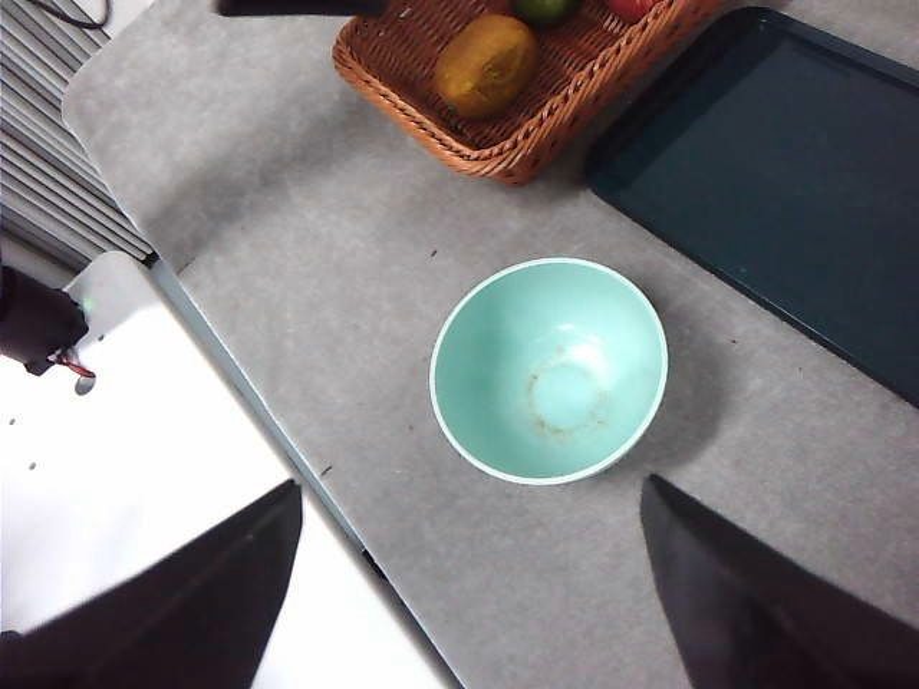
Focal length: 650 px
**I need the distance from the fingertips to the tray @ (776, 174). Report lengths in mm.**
331 millimetres

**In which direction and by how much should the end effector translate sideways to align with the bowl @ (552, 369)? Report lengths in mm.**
47 millimetres to the right

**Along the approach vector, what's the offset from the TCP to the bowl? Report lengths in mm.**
241 millimetres

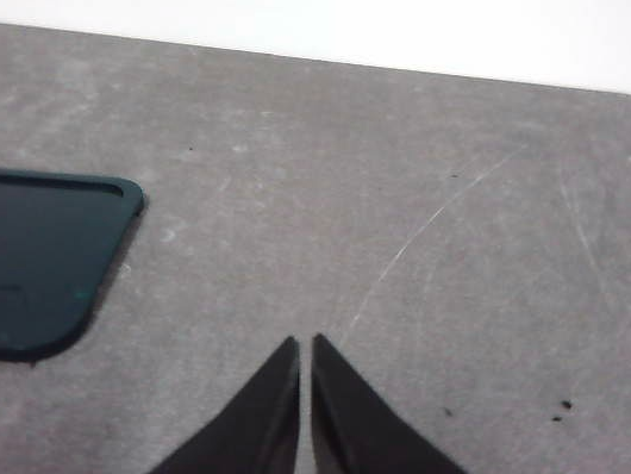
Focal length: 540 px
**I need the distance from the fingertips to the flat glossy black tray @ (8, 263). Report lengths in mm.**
243 millimetres

